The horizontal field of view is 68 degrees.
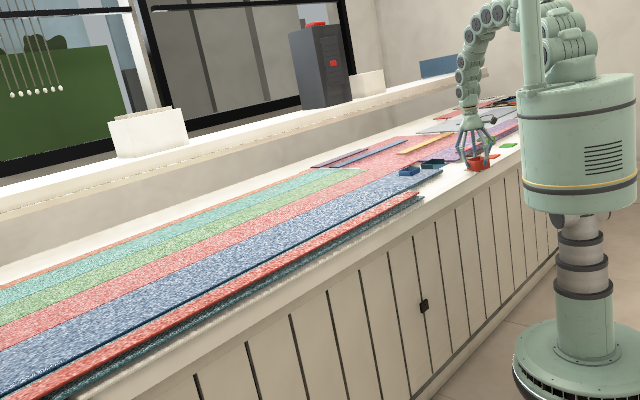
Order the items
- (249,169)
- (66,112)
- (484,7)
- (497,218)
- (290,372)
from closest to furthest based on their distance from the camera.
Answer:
(290,372)
(484,7)
(497,218)
(66,112)
(249,169)

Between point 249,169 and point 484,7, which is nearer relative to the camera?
point 484,7

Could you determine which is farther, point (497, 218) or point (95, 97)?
point (95, 97)

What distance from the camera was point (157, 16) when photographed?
435.0 centimetres

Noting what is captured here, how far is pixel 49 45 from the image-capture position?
3.733 metres

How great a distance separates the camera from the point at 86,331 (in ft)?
3.593

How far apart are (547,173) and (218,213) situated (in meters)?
1.238

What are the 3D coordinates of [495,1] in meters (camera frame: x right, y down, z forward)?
(0.556, -0.629, 1.498)

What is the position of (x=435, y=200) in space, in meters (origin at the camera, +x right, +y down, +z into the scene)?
(0.412, 0.002, 1.685)

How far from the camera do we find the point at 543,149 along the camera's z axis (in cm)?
128.5

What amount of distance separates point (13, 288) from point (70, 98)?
2785 mm

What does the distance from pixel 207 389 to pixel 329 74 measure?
2.468 m

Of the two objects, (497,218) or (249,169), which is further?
(249,169)

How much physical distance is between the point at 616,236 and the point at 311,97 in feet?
6.946

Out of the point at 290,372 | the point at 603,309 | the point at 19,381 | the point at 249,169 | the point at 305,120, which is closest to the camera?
the point at 19,381

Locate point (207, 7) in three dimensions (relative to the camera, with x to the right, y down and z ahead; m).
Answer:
(-0.957, -1.637, 4.019)

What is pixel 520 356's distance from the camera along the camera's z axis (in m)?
1.555

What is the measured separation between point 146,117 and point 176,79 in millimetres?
2378

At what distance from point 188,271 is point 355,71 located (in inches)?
173.27

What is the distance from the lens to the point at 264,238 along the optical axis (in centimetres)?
151.4

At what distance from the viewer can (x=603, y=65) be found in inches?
166.63

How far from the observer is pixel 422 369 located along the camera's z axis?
1777mm

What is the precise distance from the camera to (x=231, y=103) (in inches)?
196.39
